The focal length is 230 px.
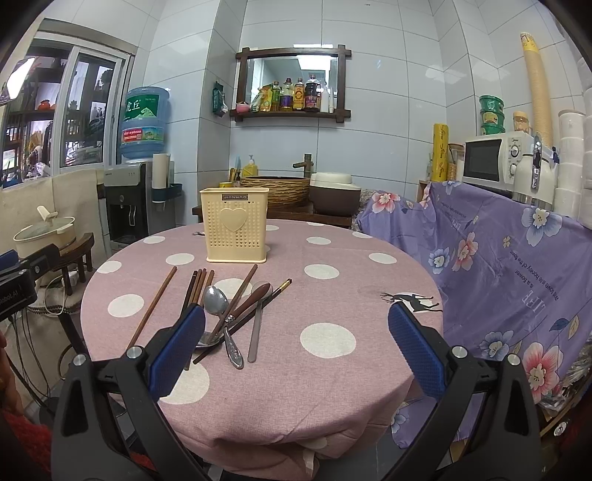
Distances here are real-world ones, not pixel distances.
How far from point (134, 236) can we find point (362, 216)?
3.775ft

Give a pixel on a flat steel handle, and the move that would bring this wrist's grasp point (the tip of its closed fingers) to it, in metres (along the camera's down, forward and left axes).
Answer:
(256, 329), offset (0.083, 0.152, 0.054)

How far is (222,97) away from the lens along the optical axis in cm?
109.4

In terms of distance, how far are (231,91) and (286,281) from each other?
4.780ft

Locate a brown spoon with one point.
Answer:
(251, 298)

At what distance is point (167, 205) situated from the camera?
1090 mm

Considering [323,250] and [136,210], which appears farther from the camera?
[136,210]

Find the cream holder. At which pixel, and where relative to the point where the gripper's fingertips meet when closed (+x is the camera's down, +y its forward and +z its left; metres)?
[235, 224], offset (-0.067, 0.329, 0.127)

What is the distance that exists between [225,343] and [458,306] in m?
0.814

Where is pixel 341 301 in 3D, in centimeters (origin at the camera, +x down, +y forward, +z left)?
(10.2, 35.8, -7.4)

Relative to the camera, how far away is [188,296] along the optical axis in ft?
1.096

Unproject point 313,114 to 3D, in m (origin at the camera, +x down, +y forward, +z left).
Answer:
(-0.757, 1.233, -0.106)

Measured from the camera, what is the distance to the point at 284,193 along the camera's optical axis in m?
1.070

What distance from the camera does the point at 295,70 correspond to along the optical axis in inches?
48.18

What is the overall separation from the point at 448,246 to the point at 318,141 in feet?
3.235

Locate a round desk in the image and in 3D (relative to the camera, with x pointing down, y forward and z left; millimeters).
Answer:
[333, 389], at (154, 194, -38)

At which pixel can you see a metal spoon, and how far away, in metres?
(218, 311), 0.304 metres

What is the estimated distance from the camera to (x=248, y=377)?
0.205 meters

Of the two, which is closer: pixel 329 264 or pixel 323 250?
pixel 329 264

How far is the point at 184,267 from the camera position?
0.442 metres

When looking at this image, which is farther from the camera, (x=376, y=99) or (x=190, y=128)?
(x=376, y=99)

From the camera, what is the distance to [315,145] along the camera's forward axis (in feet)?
4.481
